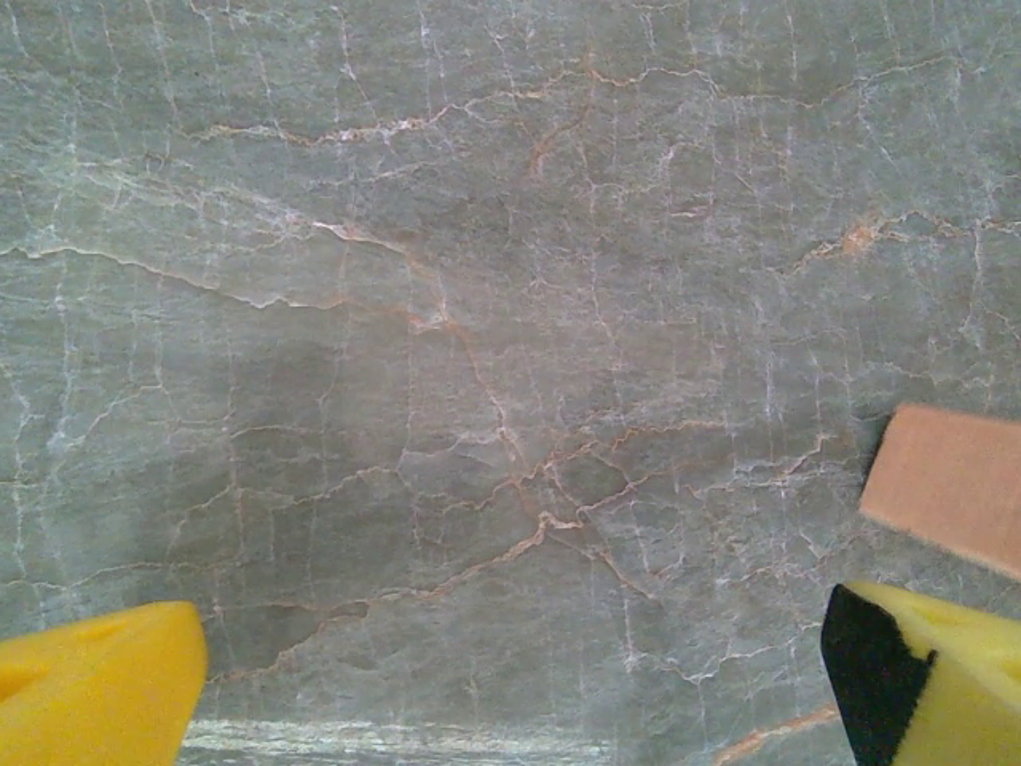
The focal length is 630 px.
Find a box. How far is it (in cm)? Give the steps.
Location: (953, 482)
Opposite edges: (938, 544), (985, 417)
Apparent size = √((985 - 938)² + (544 - 417)²) = 135 px
Physical size ≈ 4.1 cm
Depth = focal length · physical size / apparent size = 630 · 4.1 / 135 = 19.1 cm
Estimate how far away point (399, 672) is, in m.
0.170
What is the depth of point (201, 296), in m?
0.154
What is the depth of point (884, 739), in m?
0.078
